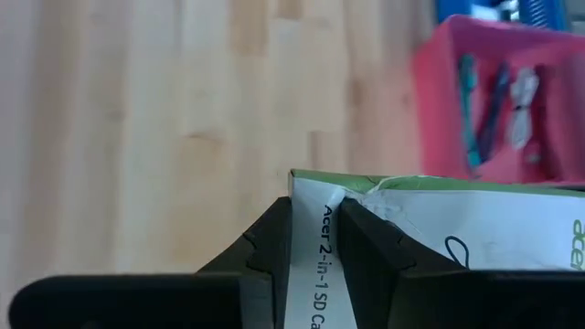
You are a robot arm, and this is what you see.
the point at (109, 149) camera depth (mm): 263
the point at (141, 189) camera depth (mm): 266
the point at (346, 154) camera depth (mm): 325
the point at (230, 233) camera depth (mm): 281
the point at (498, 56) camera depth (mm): 393
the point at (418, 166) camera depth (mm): 347
